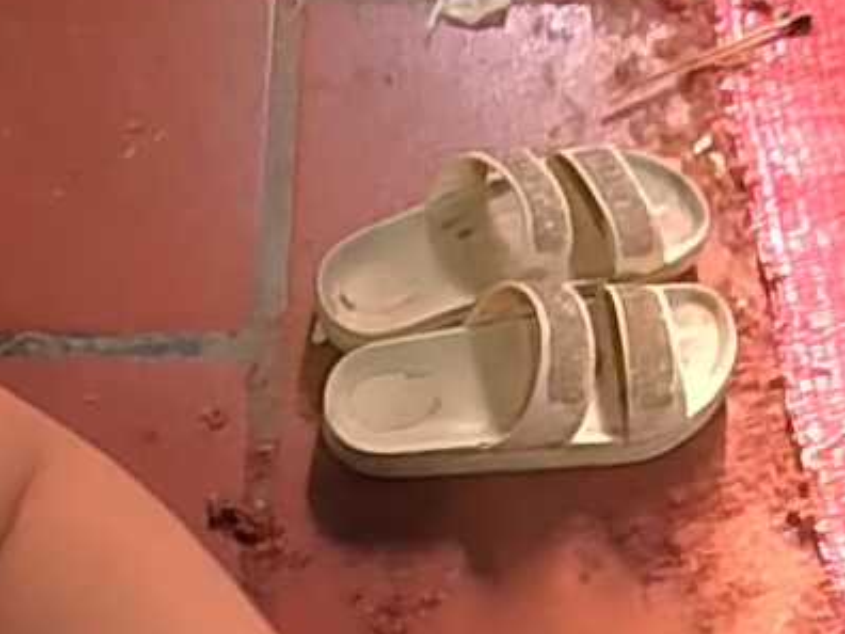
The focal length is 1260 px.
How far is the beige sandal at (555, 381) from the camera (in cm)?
68.0
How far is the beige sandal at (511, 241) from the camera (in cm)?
72.5
